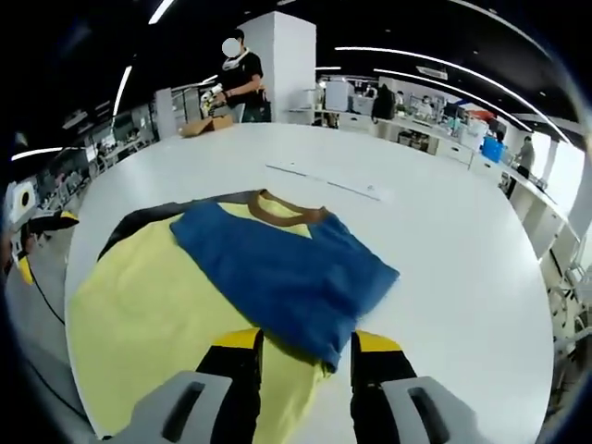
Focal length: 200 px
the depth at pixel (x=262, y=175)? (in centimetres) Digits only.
41

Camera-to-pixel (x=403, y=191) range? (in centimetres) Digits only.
36

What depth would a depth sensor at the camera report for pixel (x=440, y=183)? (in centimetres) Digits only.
42

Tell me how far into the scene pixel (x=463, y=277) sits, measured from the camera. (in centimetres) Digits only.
20

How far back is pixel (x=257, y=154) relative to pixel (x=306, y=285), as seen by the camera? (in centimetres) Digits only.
35

